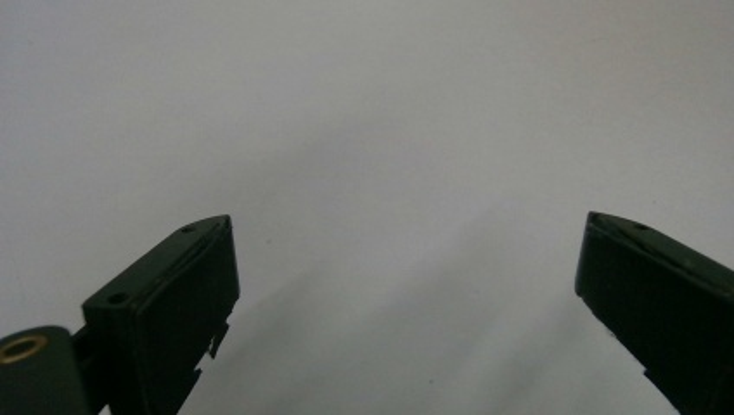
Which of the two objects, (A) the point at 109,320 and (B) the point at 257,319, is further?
(B) the point at 257,319

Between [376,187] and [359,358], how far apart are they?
0.064 m

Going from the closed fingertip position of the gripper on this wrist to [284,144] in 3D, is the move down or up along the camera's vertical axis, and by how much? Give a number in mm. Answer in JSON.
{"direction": "up", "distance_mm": 33}

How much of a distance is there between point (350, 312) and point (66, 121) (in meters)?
0.149

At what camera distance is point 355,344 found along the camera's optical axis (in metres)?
0.120

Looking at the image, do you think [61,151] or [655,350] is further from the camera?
[61,151]

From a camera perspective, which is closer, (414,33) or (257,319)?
(257,319)

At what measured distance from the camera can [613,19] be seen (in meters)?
0.216

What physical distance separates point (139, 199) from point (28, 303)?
0.048 meters

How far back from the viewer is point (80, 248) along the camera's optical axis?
5.30 inches

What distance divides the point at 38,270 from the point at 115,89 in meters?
0.088

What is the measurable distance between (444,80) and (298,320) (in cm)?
13.0

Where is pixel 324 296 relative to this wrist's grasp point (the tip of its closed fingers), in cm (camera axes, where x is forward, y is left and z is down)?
(1.5, 2.5, 2.4)

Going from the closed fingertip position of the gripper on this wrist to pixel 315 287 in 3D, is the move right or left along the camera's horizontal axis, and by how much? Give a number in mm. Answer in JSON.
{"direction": "left", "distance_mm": 28}

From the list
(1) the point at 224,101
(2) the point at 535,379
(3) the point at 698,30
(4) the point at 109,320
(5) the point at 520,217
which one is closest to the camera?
(4) the point at 109,320

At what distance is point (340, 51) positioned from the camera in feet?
0.630

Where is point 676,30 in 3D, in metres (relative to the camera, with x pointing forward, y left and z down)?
(0.213, -0.178, -0.101)

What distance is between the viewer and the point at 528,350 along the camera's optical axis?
120 millimetres

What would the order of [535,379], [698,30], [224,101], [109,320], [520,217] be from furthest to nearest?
[698,30] > [224,101] > [520,217] > [535,379] > [109,320]

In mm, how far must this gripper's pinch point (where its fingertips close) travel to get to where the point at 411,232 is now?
28

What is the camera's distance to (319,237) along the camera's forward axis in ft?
0.453

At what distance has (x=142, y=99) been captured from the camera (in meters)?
0.170

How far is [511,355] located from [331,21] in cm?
18.4

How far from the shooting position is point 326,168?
0.153 m

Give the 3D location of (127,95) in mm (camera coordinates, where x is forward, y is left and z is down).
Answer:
(171, 109, -51)

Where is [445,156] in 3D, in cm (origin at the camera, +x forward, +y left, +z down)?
(15.8, -3.4, -2.1)

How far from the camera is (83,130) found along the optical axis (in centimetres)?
16.0
